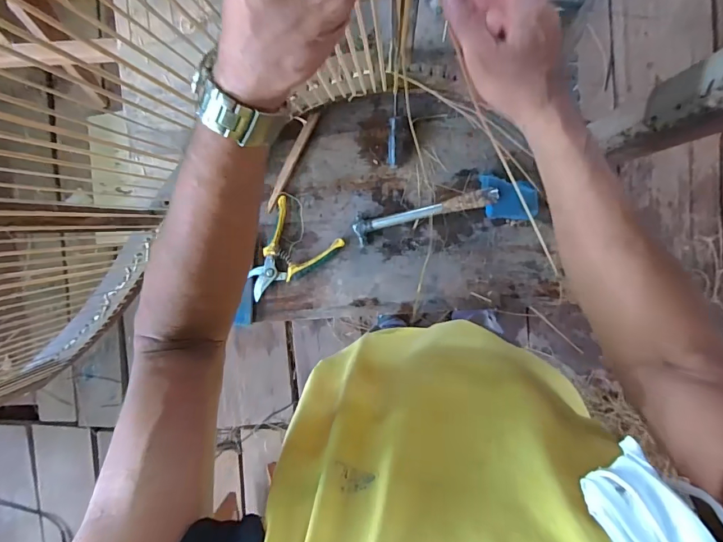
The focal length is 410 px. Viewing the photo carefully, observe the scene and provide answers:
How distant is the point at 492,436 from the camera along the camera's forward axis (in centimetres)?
29.7

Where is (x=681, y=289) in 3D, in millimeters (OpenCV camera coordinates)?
(245, 14, 327)

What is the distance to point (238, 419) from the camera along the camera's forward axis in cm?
145.4

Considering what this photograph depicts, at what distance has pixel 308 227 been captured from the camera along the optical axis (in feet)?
2.367

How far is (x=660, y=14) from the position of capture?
50.38 inches

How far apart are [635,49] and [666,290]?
135.1 cm

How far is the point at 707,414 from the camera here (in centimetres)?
27.5

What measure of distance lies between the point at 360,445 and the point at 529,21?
346 millimetres

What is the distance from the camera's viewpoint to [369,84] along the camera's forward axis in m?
0.644

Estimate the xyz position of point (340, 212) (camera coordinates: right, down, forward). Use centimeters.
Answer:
(-3.9, -10.3, 71.9)

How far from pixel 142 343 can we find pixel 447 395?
10.10 inches

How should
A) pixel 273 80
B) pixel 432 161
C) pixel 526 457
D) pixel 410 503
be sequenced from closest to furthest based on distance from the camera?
pixel 273 80, pixel 410 503, pixel 526 457, pixel 432 161

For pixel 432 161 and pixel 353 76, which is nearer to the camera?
pixel 353 76

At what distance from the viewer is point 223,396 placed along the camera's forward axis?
145.8 centimetres

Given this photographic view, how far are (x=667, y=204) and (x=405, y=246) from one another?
105.0 cm

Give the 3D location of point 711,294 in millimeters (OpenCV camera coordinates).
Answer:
(1066, 70, 1306)

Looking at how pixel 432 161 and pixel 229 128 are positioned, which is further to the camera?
pixel 432 161

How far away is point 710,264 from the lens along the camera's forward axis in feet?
4.251

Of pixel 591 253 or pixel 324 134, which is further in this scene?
pixel 324 134

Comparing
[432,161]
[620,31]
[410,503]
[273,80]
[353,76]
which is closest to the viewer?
[273,80]

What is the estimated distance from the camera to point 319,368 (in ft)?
1.717

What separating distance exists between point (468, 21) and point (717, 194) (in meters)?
1.368

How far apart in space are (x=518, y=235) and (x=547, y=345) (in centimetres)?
79.0
